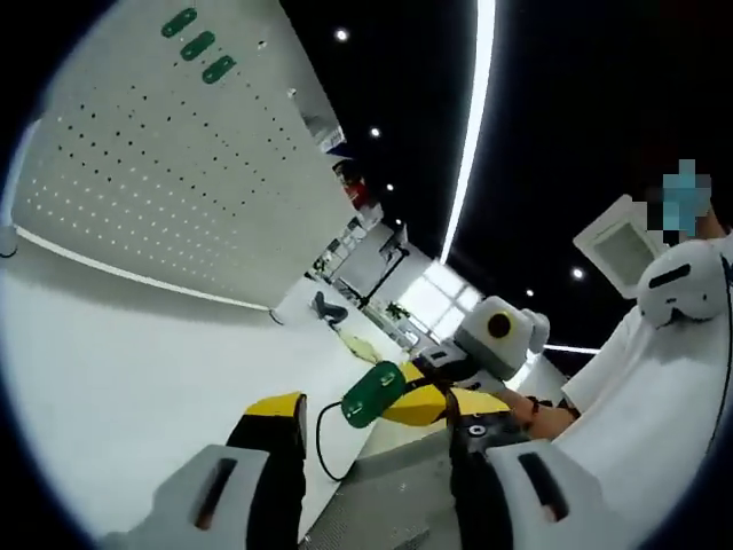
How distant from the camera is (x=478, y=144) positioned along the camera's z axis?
1.837 m

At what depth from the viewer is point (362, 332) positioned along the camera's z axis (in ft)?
4.434

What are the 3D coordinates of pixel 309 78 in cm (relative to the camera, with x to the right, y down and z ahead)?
(-80.8, -259.5, 222.3)

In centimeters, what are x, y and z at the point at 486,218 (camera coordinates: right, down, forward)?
(181.9, -99.9, 349.3)

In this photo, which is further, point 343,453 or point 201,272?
point 201,272

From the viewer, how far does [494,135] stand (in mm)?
2053

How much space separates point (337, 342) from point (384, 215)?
5.200 m

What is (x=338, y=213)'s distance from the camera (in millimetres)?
601

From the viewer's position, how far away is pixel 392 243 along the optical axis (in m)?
2.250

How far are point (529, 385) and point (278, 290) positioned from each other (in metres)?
6.128

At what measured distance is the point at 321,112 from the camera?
2824 millimetres

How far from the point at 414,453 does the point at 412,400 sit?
0.823 feet

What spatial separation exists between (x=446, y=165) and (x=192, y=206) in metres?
3.510

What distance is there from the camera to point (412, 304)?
580.4cm

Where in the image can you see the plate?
[160, 172]

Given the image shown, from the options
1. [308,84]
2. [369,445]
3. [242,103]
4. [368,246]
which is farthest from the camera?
[368,246]

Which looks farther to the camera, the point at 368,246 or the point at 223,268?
the point at 368,246

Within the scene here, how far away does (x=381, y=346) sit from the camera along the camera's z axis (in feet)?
4.715
